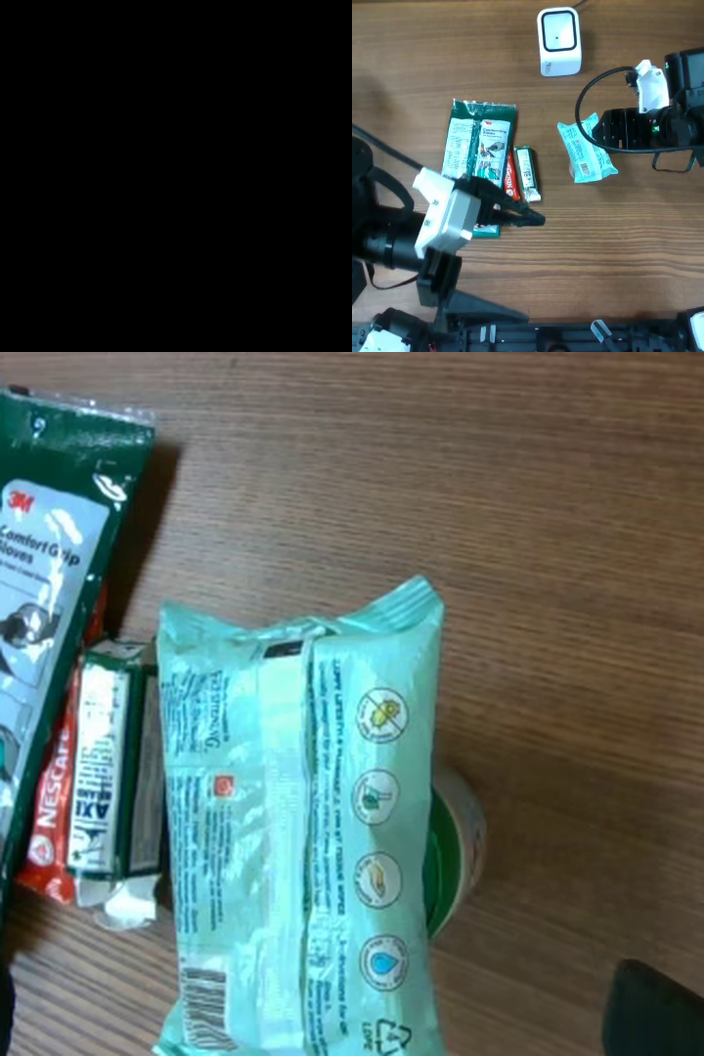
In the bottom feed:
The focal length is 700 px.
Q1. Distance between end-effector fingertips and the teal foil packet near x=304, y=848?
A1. Around 7.5 centimeters

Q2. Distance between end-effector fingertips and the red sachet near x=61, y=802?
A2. Around 24.7 centimeters

